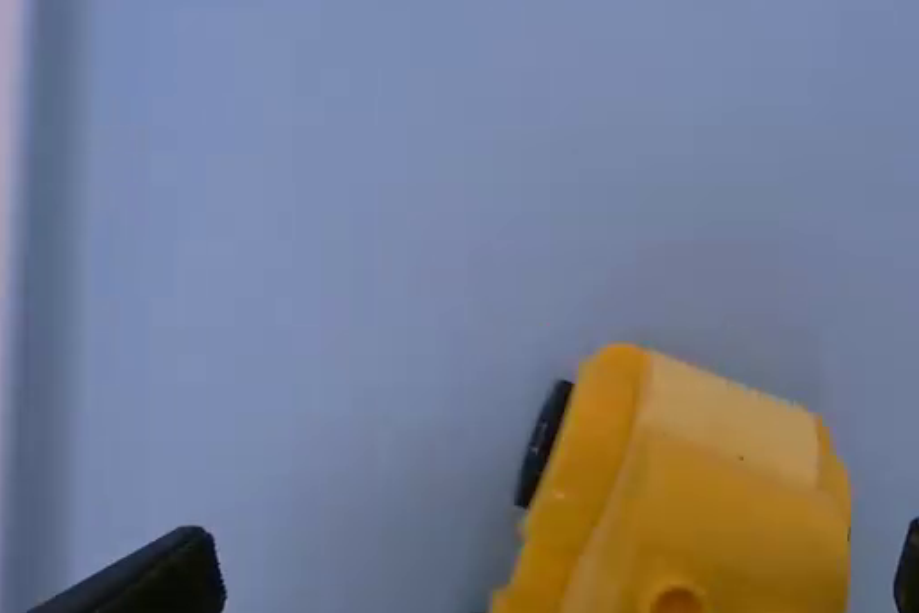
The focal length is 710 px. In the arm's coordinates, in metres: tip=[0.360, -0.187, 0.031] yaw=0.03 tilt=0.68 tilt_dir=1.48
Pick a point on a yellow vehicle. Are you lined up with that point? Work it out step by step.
Yellow vehicle: at (722, 597)
Where the gripper would land if lowered straight down: (546, 548)
Offset right in the image ≈ 0.022 m
Offset up in the image ≈ -0.005 m
Image right, in the arm's axes = (cos(yaw), sin(yaw)) = (cos(0.03), sin(0.03)) = (1.000, 0.030)
Image up, in the arm's axes = (-sin(yaw), cos(yaw)) = (-0.030, 1.000)
Move = offset right × image right + offset up × image up = 0.022 × (1.000, 0.030) + (-0.005) × (-0.030, 1.000) = (0.022, -0.004) m
New position = tip + move = (0.360, -0.187) + (0.022, -0.004) = (0.382, -0.191) m
Distance to move = √(0.022² + (-0.004)²) = 0.022 m
Lined up (within 0.02 m)? 0.022 ≥ 0.02, so no
